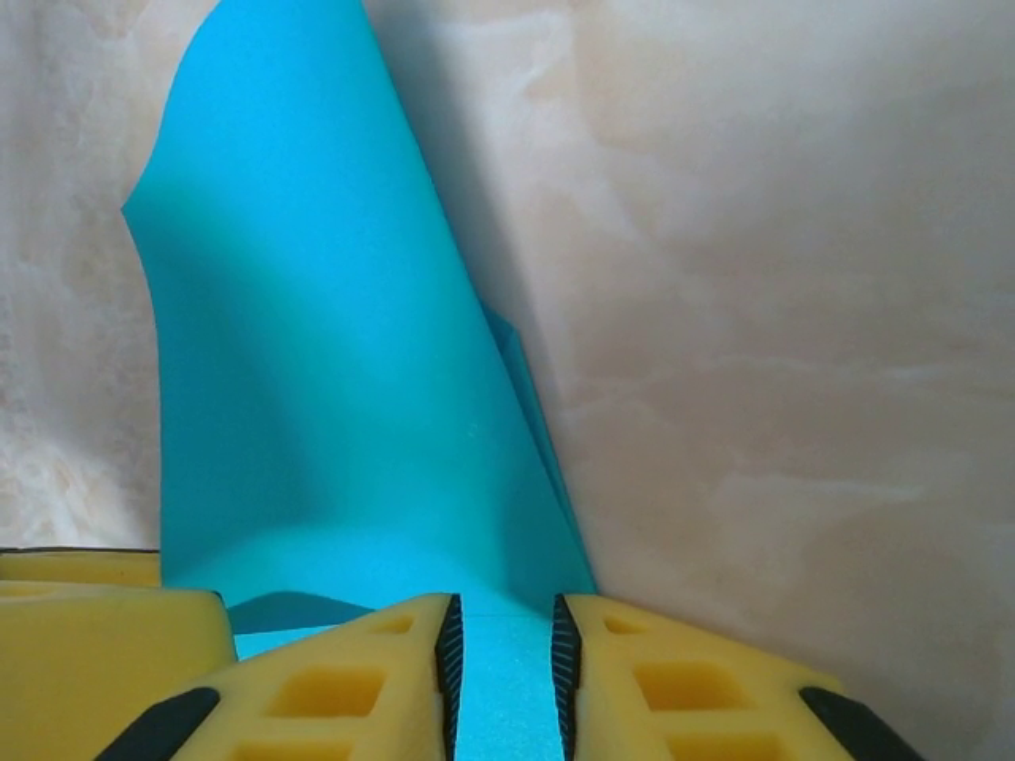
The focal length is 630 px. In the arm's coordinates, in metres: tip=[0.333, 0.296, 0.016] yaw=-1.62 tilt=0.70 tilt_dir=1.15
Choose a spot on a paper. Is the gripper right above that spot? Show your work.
Paper: at (302, 349)
Spot straight below the gripper: (527, 611)
Error right in the picture ≈ -0.049 m
Error up in the picture ≈ 0.037 m
Picture right, in the arm's axes = (cos(yaw), sin(yaw)) = (cos(-1.62), sin(-1.62)) = (-0.049, -0.999)
Picture up, in the arm's axes = (-sin(yaw), cos(yaw)) = (0.999, -0.049)
Move = error right * picture right + error up * picture up = -0.049 * (-0.049, -0.999) + 0.037 * (0.999, -0.049) = (0.039, 0.047) m
New position = tip + move = (0.333, 0.296) + (0.039, 0.047) = (0.372, 0.343) m
Length of the move = sqrt(0.039^2 + 0.047^2) = 0.061 m
Lined up (within 0.02 m)? 0.061 >= 0.02, so no
